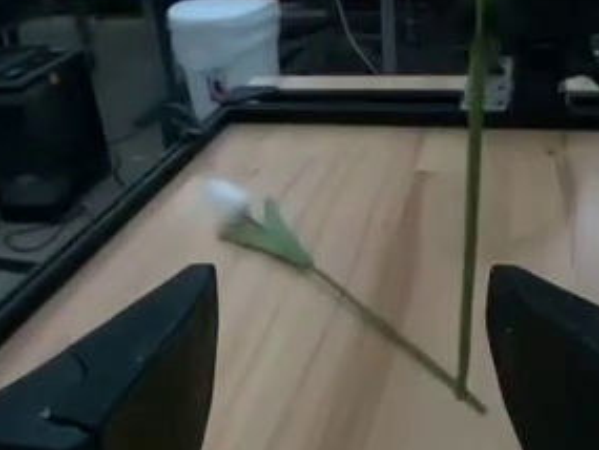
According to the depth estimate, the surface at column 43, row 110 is 92.7 in from the camera.
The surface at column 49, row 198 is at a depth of 96.8 in.
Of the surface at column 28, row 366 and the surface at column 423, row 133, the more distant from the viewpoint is the surface at column 423, row 133.
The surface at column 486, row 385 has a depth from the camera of 16.4 in.
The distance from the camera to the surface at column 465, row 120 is 29.9 in.
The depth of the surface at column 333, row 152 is 29.2 in.
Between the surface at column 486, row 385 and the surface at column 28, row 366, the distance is 12.1 in.
